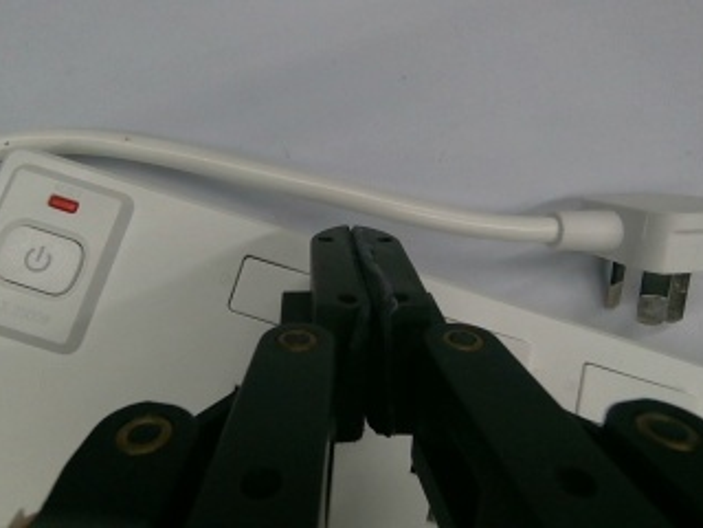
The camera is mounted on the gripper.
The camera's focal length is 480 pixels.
From the lens, the power strip at (18, 364) is about 10.0 centimeters away.
The depth at point (394, 69) is 15.8 centimeters.
Of point (31, 370) and point (565, 348), the one with the larger depth is point (565, 348).
Checking point (317, 82) against point (526, 350), the one with less depth is point (526, 350).
The distance between the lens and point (179, 311) is 10.8 centimeters.
Going straight from point (526, 350) to the power strip at (18, 364) covers 11.8 centimeters.
